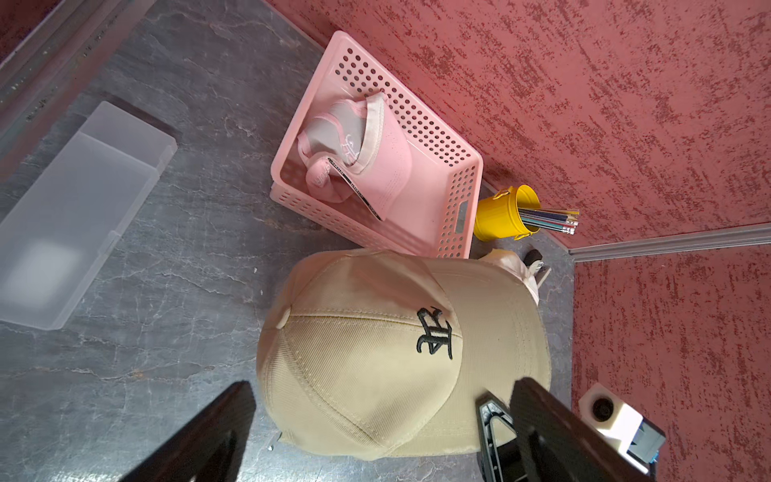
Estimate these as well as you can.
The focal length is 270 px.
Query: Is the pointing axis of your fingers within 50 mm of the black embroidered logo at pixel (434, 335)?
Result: No
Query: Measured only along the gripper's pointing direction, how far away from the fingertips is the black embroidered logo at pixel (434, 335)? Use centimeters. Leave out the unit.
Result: 7.9
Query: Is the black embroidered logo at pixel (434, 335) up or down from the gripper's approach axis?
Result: down
